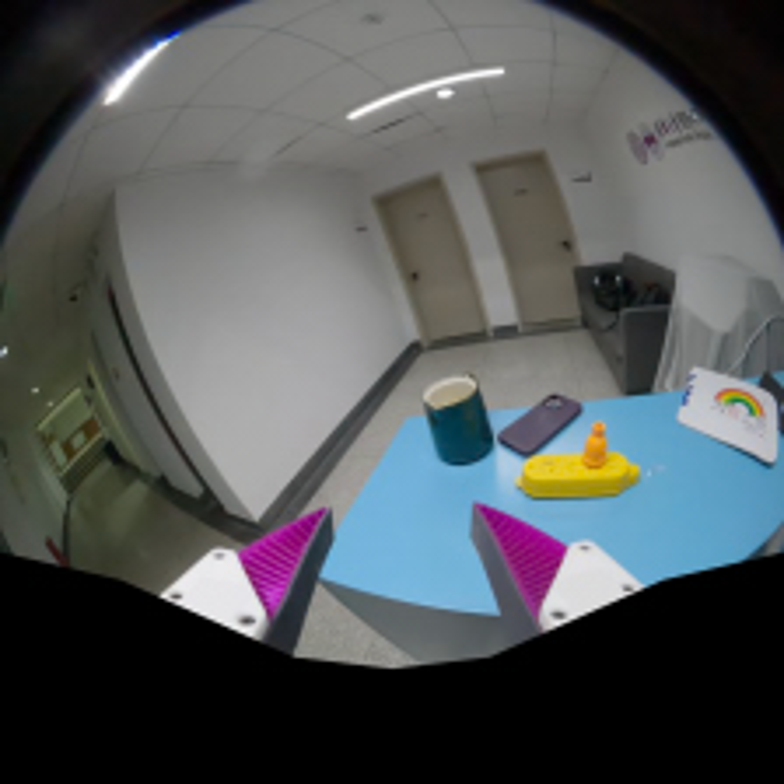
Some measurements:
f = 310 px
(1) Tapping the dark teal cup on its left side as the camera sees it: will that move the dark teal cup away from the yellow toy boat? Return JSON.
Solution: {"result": "no"}
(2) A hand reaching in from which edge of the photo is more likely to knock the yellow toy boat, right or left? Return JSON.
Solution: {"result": "right"}
